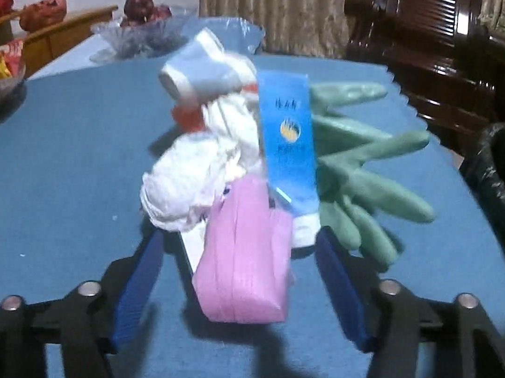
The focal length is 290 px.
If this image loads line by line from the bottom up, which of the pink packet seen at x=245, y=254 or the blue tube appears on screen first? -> the pink packet
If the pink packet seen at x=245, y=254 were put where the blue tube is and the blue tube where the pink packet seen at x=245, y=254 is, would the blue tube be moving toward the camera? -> yes
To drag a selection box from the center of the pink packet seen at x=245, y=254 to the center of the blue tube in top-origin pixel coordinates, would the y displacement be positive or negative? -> negative
